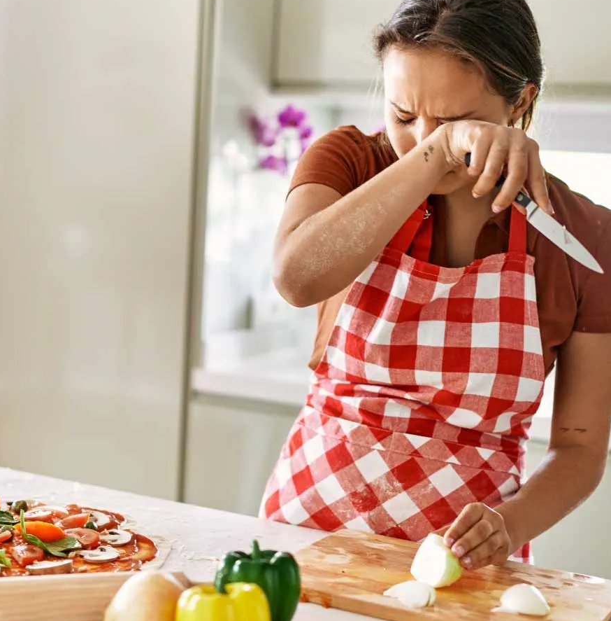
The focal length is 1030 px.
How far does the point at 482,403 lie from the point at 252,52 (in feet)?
4.56

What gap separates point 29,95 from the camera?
253cm

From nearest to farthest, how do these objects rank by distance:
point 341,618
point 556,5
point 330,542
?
point 341,618, point 330,542, point 556,5

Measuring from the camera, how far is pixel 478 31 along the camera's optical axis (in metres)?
1.22

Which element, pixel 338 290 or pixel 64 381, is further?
pixel 64 381

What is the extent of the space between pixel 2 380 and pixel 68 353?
0.22 m

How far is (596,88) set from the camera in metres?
2.16

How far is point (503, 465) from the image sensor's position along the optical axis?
133 cm

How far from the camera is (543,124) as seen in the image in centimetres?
245

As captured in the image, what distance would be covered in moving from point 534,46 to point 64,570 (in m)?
0.83

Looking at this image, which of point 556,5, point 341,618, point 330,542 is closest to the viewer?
point 341,618

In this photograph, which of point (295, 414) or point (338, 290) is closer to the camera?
point (338, 290)

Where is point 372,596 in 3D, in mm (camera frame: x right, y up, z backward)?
(66, -282, -1017)

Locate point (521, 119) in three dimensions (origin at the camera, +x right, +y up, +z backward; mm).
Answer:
(293, 259, -1406)

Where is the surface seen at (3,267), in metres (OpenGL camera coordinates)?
(-0.76, 0.11, -2.60)

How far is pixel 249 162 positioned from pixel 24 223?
0.58 m

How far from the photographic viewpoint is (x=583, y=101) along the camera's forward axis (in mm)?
2165

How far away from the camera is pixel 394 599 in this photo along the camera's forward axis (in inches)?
39.8

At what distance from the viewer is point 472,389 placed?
1300 millimetres

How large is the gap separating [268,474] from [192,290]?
46cm

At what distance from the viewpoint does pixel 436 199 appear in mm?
1389

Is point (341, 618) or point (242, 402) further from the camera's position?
point (242, 402)

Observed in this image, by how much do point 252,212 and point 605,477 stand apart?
3.65 ft
